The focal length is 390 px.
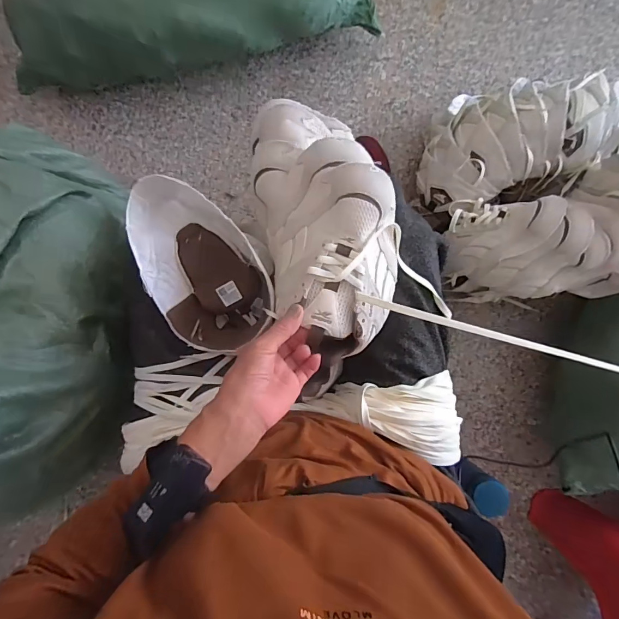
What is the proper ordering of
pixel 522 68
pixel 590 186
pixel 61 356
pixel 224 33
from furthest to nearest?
1. pixel 522 68
2. pixel 224 33
3. pixel 590 186
4. pixel 61 356

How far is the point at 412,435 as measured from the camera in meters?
0.458

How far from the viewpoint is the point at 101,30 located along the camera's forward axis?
708 mm

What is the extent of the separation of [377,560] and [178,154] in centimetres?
92.0

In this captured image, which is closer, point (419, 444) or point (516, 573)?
point (419, 444)

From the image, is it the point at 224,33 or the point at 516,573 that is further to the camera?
the point at 516,573

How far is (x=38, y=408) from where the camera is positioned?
1.555 feet

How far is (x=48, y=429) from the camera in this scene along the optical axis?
496mm

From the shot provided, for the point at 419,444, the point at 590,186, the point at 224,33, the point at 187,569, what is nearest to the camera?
the point at 187,569

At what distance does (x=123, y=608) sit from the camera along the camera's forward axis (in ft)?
0.723

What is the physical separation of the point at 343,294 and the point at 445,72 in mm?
790

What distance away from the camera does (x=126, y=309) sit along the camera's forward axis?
530mm

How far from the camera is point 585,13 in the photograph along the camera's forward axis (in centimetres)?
94.6

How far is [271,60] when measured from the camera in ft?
3.073

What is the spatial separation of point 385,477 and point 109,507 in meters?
0.259

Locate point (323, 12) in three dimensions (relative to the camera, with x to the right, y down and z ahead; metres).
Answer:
(0.025, -0.565, 0.781)

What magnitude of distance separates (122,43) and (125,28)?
3.2cm

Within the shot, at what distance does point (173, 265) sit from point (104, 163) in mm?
609

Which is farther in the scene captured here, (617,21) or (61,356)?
(617,21)

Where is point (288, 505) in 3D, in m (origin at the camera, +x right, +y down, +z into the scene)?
(-0.018, 0.166, 0.319)

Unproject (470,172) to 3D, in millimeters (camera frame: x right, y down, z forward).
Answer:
(265, -225, 668)

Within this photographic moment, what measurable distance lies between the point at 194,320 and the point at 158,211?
139 mm

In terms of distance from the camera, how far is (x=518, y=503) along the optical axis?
86.6 cm
